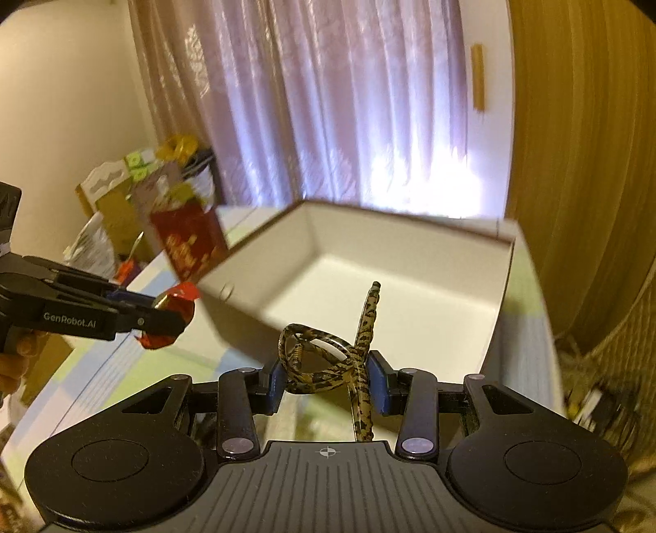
more remote of the spot at pixel (291, 178) and the leopard hair clip at pixel (328, 357):
the spot at pixel (291, 178)
depth at the spot at pixel (93, 262):
1031mm
the leopard hair clip at pixel (328, 357) to the spot at pixel (305, 144) dist:
1531mm
the spot at pixel (276, 176) farther than the spot at pixel (481, 497) by:
1535mm
the spot at pixel (305, 144) depth value:
1464mm
